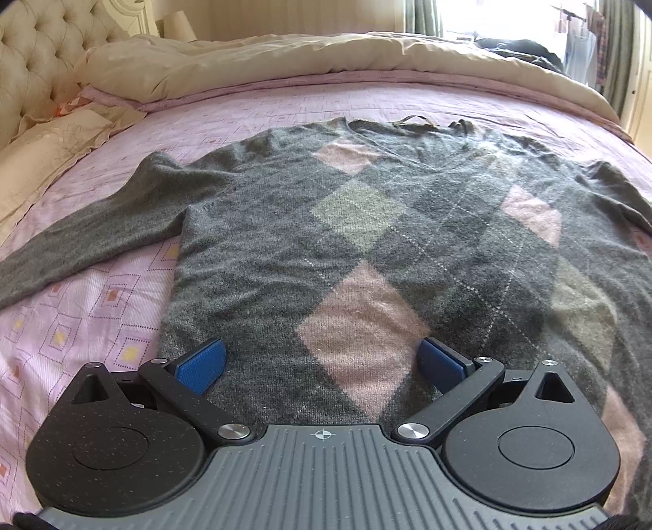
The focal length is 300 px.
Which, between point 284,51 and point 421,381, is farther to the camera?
point 284,51

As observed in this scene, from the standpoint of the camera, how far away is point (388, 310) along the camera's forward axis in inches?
5.72

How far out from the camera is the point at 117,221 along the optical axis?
0.730ft

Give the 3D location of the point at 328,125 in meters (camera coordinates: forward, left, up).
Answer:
(0.326, -0.007, 0.171)

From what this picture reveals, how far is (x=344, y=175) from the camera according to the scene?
0.785ft

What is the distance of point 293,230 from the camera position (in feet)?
0.632

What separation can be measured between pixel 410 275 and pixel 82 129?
73.2 centimetres

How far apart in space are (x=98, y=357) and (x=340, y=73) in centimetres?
67.4

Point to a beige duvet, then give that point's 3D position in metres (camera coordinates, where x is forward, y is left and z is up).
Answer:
[285,57], at (0.540, 0.080, 0.469)

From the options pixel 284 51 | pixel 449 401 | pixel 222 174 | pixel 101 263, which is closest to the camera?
pixel 449 401

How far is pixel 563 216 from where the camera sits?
0.193m

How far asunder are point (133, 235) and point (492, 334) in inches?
9.81

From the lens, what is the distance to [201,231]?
193mm

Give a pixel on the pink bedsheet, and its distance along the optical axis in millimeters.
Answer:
(82, 310), 162 millimeters

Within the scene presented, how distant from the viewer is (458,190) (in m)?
0.219

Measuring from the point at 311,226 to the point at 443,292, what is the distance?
0.092 m

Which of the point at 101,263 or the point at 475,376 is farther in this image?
the point at 101,263

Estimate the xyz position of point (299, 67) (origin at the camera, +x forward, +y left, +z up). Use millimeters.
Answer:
(553, 49, 448)

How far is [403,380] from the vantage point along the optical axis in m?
0.121

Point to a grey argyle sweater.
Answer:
[367,245]

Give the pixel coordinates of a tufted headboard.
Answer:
(41, 53)
